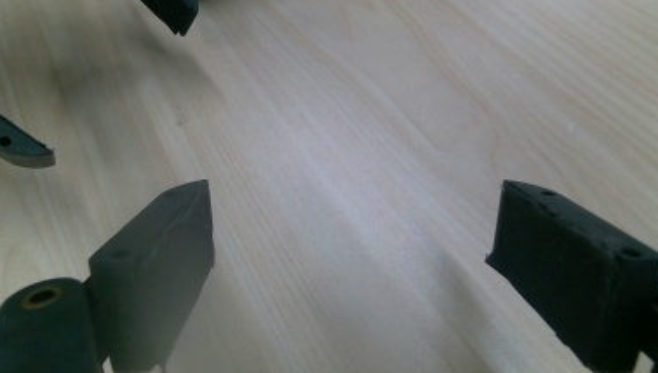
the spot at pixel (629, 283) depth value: 6.4 cm
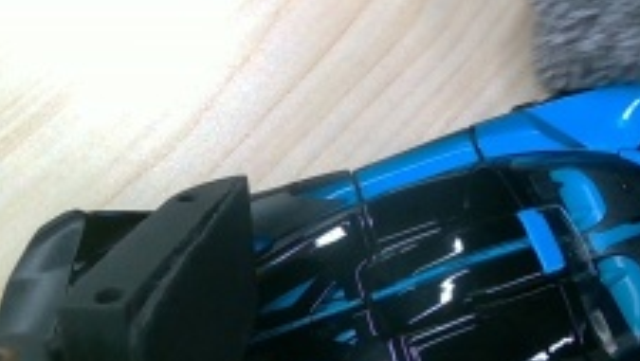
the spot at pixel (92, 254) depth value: 9.3 cm
